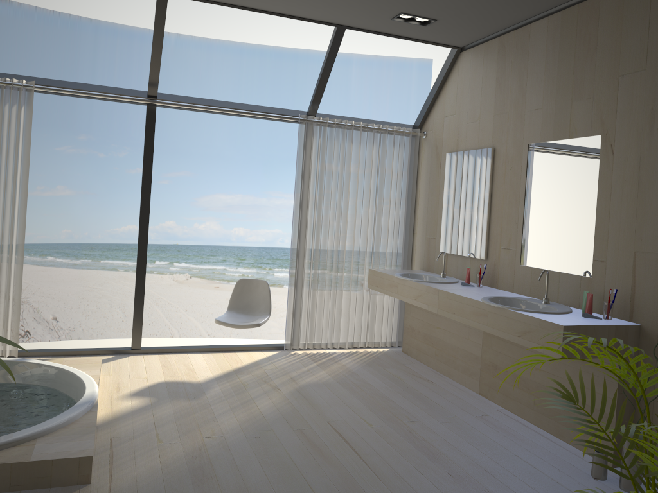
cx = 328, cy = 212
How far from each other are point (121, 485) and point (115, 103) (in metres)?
13.0

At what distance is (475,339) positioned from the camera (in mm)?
4258

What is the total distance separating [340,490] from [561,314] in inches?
62.3

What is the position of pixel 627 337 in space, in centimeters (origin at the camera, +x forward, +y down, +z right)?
(307, 67, 161)

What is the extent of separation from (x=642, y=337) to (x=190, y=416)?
2.60m

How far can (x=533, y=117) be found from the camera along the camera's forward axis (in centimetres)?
401

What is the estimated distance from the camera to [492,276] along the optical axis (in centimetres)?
433

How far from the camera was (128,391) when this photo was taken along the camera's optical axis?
3.76 meters

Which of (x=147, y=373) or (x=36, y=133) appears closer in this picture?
(x=147, y=373)

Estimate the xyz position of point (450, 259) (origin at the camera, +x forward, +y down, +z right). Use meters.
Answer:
(4.89, 0.41, 1.04)

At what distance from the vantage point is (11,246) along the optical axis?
4.22 m

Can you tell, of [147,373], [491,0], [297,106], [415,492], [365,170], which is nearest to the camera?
[415,492]

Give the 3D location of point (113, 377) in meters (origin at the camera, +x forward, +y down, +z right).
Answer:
(4.04, 1.17, -1.53)

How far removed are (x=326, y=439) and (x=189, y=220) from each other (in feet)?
40.0

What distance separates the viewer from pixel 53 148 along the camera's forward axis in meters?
13.5

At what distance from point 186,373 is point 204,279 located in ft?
35.9

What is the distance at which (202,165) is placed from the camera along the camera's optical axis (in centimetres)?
1486

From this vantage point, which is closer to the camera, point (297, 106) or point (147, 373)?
point (147, 373)

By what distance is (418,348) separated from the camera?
5.04 metres

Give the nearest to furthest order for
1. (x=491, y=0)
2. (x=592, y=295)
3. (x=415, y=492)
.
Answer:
(x=415, y=492), (x=592, y=295), (x=491, y=0)

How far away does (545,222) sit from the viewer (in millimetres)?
3835

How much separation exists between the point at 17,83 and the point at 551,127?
12.6 feet

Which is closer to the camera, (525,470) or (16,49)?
(525,470)
